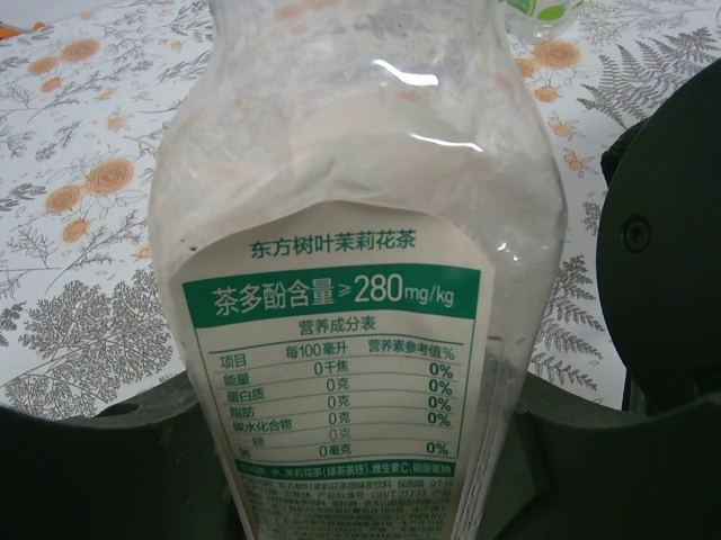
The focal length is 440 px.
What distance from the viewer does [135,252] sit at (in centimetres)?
32.9

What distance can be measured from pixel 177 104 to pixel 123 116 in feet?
0.17

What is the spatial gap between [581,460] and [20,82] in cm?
58.4

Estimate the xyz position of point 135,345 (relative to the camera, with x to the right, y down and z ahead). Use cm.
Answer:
(-14.6, 5.0, 29.1)

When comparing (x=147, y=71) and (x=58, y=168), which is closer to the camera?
(x=58, y=168)

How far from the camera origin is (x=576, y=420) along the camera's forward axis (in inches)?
2.59

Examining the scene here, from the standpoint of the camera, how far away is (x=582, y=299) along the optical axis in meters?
0.28

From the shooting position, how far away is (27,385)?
28.4 centimetres

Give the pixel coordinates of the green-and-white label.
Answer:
[350,281]

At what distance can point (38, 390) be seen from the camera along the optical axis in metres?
0.28

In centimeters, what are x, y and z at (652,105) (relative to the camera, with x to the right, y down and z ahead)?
(24.2, -13.6, 35.7)

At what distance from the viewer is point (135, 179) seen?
366 millimetres

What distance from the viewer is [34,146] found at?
39.8 cm

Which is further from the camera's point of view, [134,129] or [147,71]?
[147,71]

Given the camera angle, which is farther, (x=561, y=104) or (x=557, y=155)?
(x=561, y=104)

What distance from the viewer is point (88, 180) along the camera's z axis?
1.215 feet

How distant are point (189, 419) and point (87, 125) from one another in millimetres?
431

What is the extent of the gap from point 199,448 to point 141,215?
1.032 feet
